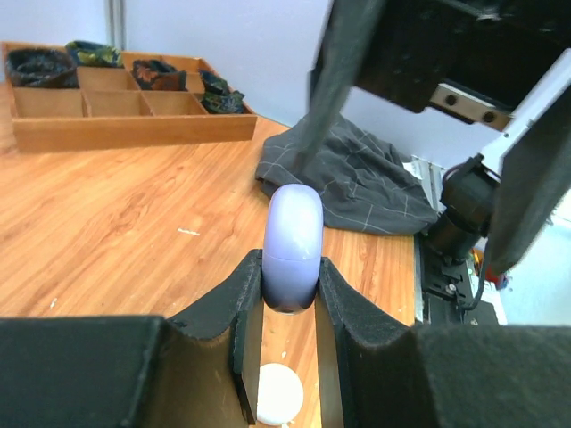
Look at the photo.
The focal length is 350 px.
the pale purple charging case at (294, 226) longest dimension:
4.6 cm.
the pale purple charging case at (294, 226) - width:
2.0 cm.
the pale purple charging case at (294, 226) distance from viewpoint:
11.8 cm.
